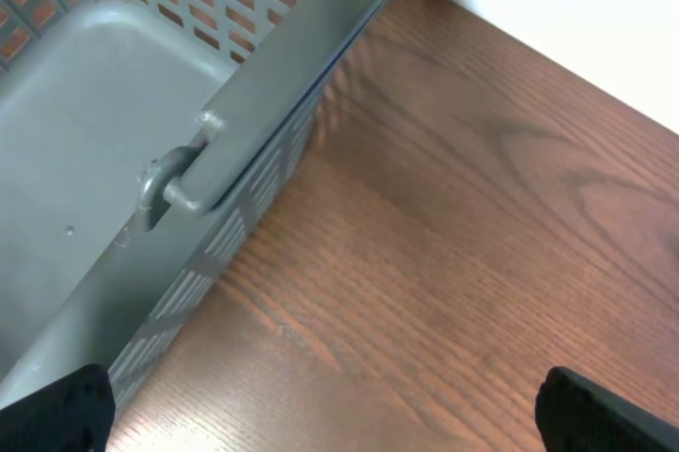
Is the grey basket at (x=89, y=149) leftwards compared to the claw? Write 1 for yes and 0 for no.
1
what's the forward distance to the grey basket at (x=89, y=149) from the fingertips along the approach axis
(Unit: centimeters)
29.7 centimeters in the pointing direction.
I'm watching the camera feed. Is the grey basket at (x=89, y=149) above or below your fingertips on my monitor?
In the camera image, the grey basket at (x=89, y=149) is above the fingertips.
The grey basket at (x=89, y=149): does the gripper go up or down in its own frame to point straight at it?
Move down.
